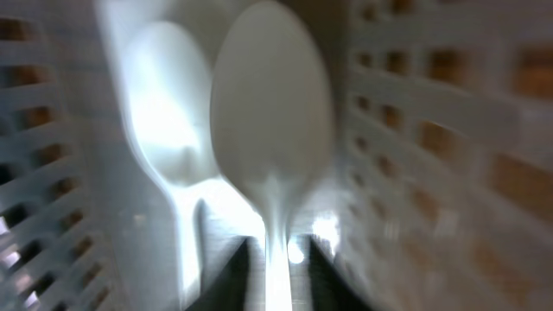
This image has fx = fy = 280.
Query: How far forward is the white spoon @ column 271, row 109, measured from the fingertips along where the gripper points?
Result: approximately 1.5 in
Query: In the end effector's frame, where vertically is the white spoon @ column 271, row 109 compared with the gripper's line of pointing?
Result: up: 1.6 in
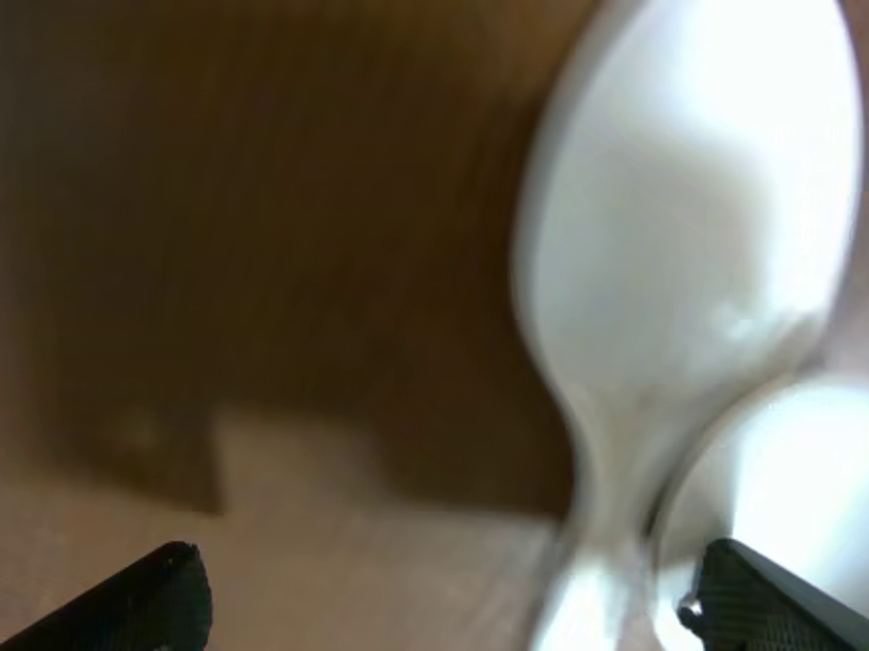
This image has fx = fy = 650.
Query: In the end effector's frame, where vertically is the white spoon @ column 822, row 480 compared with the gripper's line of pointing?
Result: up: 0.7 in
